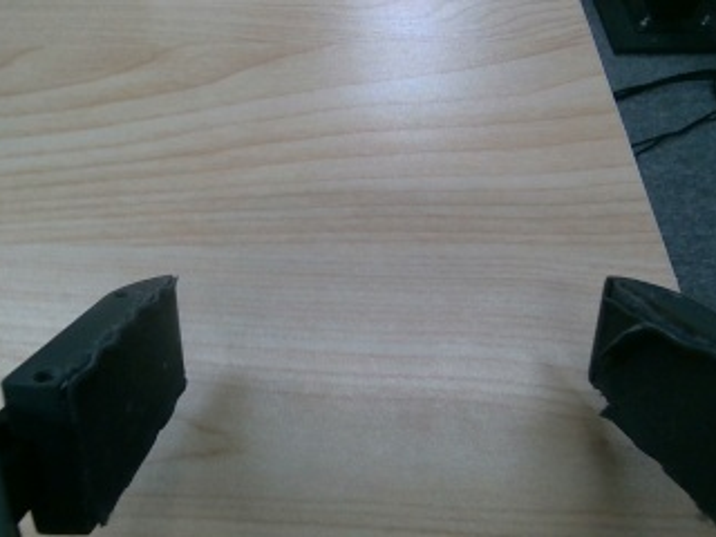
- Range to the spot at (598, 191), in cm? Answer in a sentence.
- Measured from the camera, the spot at (598, 191) is 13.2 centimeters away.
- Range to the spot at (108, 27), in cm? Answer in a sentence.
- The spot at (108, 27) appears at a camera distance of 18.5 centimeters.
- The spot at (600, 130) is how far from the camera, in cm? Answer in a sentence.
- The spot at (600, 130) has a depth from the camera of 14.2 centimeters.
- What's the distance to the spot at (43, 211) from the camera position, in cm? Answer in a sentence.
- From the viewpoint of this photo, the spot at (43, 211) is 13.7 centimeters away.
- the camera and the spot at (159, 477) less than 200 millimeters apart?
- Yes
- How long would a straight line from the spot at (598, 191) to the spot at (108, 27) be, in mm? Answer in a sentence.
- The vector from the spot at (598, 191) to the spot at (108, 27) has a length of 185 millimeters.
